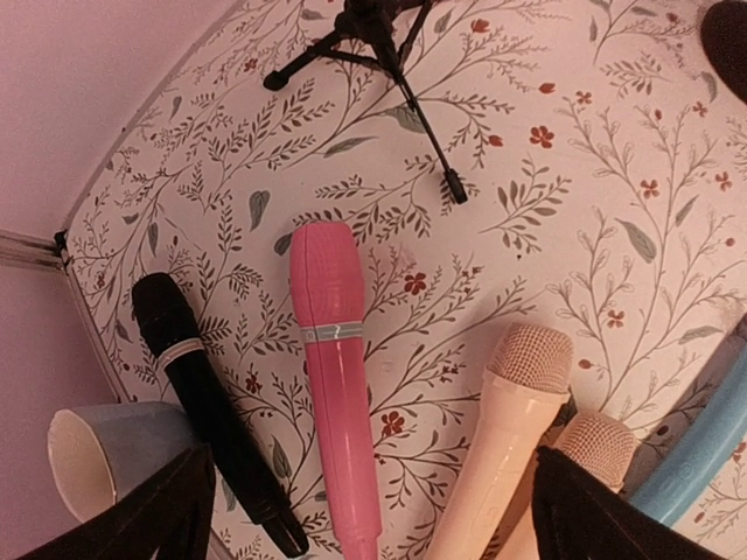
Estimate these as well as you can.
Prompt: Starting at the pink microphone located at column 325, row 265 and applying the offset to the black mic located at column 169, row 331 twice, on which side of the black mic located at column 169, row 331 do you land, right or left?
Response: Left.

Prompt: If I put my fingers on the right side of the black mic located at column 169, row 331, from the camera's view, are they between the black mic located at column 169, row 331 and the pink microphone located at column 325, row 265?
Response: Yes.

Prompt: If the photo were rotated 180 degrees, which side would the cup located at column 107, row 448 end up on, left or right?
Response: Right.

